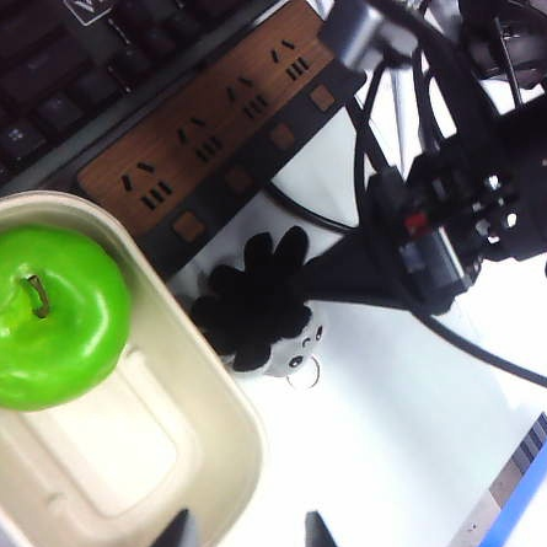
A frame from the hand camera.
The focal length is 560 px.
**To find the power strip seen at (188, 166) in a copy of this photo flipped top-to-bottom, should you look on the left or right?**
left

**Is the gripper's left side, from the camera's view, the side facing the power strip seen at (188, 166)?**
yes

